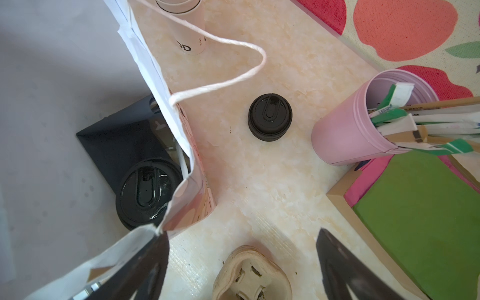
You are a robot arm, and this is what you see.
width of the lid at (270, 109) ... 8.6 centimetres
